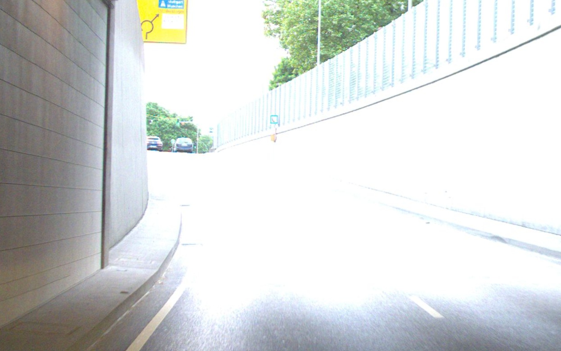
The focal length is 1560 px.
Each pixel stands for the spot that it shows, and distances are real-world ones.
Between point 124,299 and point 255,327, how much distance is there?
90.5 inches

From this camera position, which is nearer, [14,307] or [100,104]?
[14,307]

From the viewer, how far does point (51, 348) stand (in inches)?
505

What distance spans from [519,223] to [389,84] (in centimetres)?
2886

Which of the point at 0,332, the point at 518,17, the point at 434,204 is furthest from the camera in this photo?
the point at 434,204

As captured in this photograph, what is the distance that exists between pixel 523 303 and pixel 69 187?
5.86 metres

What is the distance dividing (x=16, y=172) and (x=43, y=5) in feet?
6.91

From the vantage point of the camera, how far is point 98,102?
66.4ft

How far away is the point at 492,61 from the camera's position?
45.7 meters

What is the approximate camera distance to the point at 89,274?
1969cm

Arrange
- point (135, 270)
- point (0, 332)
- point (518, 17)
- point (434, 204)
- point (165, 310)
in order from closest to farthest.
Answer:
point (0, 332) < point (165, 310) < point (135, 270) < point (518, 17) < point (434, 204)

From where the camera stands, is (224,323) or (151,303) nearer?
(224,323)

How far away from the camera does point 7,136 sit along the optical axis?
13.6m

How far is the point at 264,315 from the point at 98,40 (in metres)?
4.44

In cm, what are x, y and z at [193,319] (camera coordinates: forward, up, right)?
(1734, -159, -97)

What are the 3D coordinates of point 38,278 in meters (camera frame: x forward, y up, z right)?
(15.42, -1.00, -2.38)

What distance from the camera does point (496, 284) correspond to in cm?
2261

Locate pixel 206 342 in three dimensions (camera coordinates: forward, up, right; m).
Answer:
(14.85, -1.58, -0.71)

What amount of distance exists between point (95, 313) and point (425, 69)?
44.8 metres

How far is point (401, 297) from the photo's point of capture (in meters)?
20.1

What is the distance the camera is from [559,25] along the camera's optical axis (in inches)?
1461

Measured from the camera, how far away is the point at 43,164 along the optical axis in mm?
15605

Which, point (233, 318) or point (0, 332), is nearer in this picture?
point (0, 332)
